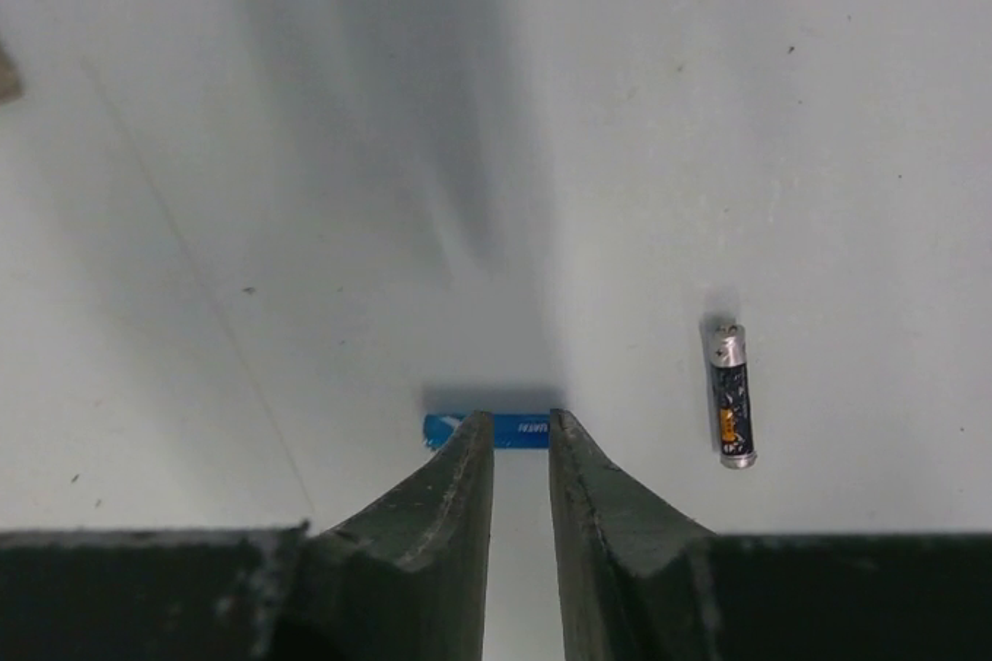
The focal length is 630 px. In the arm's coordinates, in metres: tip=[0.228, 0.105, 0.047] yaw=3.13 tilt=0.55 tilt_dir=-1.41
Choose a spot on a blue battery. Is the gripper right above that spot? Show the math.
Blue battery: pixel (520, 429)
Where the gripper would land: (534, 370)
Gap right in the image ≈ -0.004 m
Gap up in the image ≈ -0.016 m
Image right, in the arm's axes = (cos(yaw), sin(yaw)) = (cos(3.13), sin(3.13)) = (-1.000, 0.012)
Image up, in the arm's axes = (-sin(yaw), cos(yaw)) = (-0.012, -1.000)
Move = gap right × image right + gap up × image up = -0.004 × (-1.000, 0.012) + (-0.016) × (-0.012, -1.000) = (0.004, 0.016) m
New position = tip + move = (0.228, 0.105) + (0.004, 0.016) = (0.232, 0.121) m
Length of the move = √(0.004² + 0.016²) = 0.016 m
Lined up (within 0.02 m)? 0.016 < 0.02, so yes
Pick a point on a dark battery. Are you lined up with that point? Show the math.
Dark battery: pixel (730, 383)
Where the gripper would land: (534, 370)
Gap right in the image ≈ 0.054 m
Gap up in the image ≈ 0.001 m
Image right, in the arm's axes = (cos(yaw), sin(yaw)) = (cos(3.13), sin(3.13)) = (-1.000, 0.012)
Image up, in the arm's axes = (-sin(yaw), cos(yaw)) = (-0.012, -1.000)
Move = gap right × image right + gap up × image up = 0.054 × (-1.000, 0.012) + 0.001 × (-0.012, -1.000) = (-0.054, 0.000) m
New position = tip + move = (0.228, 0.105) + (-0.054, 0.000) = (0.174, 0.105) m
Length of the move = √((-0.054)² + 0.000²) = 0.054 m
Lined up (within 0.02 m)? 0.054 ≥ 0.02, so no
